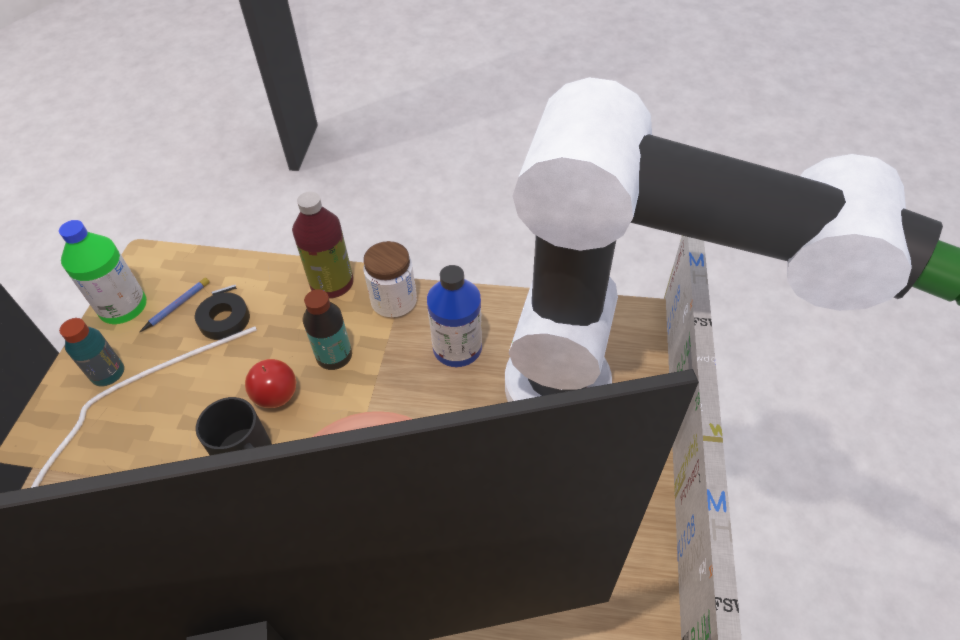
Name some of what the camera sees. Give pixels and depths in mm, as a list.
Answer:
- bottle (455, 318): 884 mm

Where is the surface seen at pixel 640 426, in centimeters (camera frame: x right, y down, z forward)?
(8.6, 5.7, 38.1)

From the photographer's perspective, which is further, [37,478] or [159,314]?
[159,314]

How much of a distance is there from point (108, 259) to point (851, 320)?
1.947m

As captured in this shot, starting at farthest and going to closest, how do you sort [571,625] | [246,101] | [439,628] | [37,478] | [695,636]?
[246,101] → [37,478] → [571,625] → [695,636] → [439,628]

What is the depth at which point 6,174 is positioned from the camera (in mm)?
2559

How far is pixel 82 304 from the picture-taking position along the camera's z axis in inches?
85.86

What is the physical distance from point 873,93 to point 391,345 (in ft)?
8.425

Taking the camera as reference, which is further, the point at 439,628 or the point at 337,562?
the point at 439,628

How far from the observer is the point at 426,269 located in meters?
2.241

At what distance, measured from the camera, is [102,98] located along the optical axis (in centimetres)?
282.9

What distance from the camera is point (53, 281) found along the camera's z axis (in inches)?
88.21

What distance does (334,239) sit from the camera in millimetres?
968

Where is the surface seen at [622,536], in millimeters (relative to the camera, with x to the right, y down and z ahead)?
(102, 156, 514)

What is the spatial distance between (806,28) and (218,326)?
2.967m

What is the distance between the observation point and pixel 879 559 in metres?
1.661

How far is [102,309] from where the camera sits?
0.998m

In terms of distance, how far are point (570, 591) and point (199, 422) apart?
1.581ft
